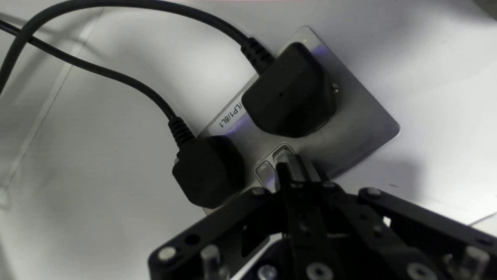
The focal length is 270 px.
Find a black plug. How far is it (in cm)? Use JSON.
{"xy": [289, 98], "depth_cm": 14.7}
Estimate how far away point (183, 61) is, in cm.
21.0
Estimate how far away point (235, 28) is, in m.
0.176
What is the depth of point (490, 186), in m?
0.133
